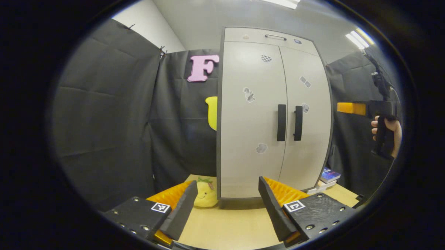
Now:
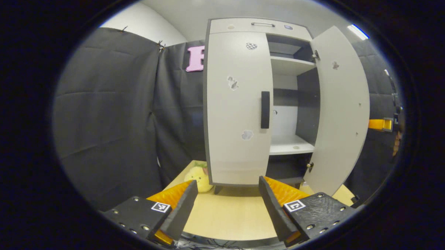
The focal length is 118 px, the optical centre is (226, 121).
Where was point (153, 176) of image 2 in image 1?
[147, 188]
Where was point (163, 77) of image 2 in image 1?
[163, 85]
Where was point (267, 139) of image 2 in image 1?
[281, 154]
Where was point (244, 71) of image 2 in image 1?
[260, 83]
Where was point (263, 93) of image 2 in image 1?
[279, 106]
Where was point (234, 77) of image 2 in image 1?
[250, 89]
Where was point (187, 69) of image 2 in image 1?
[189, 79]
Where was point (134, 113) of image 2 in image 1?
[130, 120]
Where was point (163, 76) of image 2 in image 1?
[162, 84]
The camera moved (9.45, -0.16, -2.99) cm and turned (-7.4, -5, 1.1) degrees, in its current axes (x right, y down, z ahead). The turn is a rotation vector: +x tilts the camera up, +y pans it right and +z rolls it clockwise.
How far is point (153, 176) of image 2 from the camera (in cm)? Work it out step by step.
Same point in image 1: (147, 188)
Lens distortion: too large to triangulate
Depth ≈ 82.4 cm
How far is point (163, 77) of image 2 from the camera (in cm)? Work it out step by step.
Same point in image 1: (163, 85)
Lens distortion: too large to triangulate
Depth ≈ 91.6 cm
